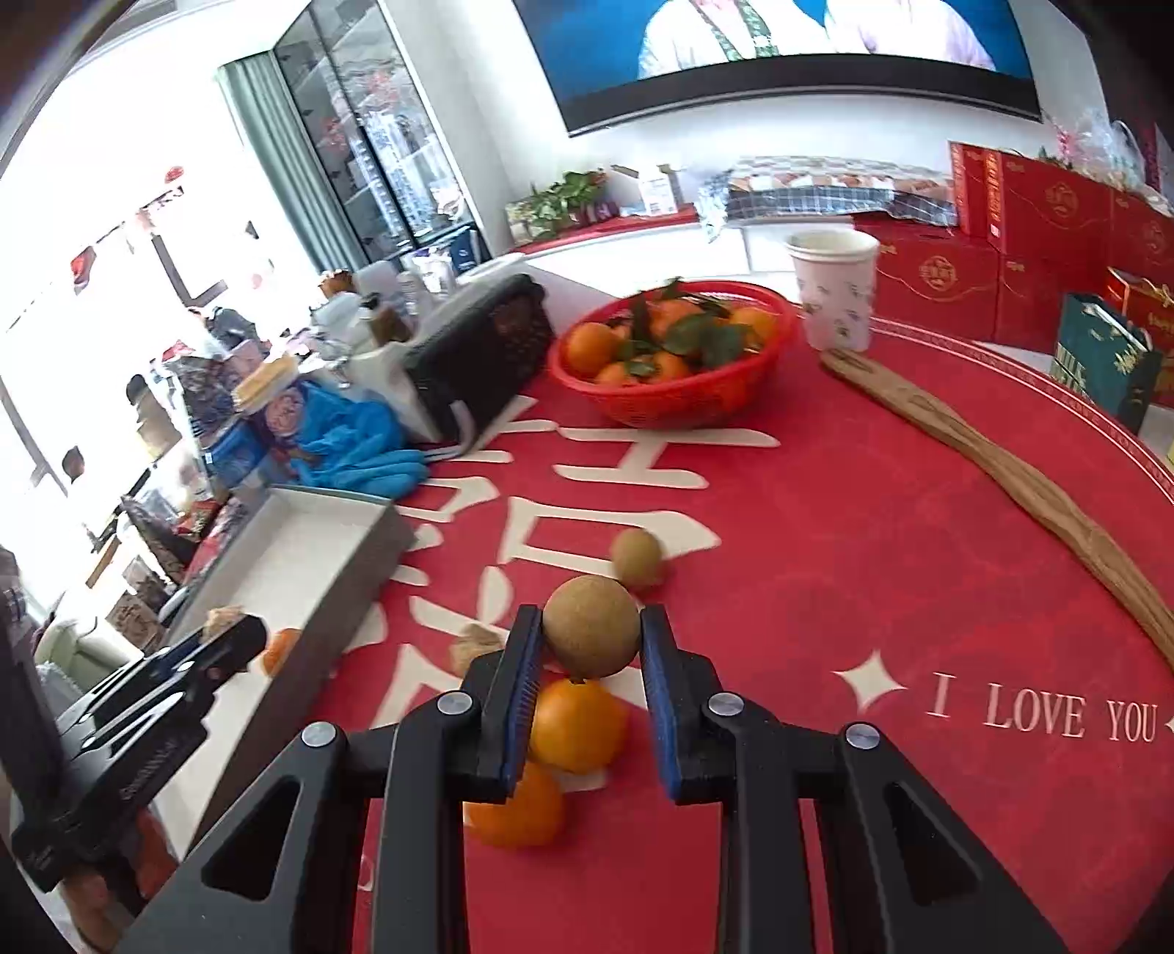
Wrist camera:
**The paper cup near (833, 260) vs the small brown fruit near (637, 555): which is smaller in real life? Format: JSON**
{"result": "small brown fruit"}

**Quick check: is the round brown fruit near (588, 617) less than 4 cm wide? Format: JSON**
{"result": true}

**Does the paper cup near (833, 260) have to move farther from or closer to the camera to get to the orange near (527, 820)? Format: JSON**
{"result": "closer"}

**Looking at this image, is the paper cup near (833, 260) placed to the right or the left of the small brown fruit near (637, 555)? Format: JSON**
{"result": "right"}

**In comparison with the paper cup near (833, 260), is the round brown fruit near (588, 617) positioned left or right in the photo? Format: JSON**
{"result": "left"}

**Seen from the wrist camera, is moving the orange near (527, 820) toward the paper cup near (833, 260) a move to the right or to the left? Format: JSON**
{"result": "right"}

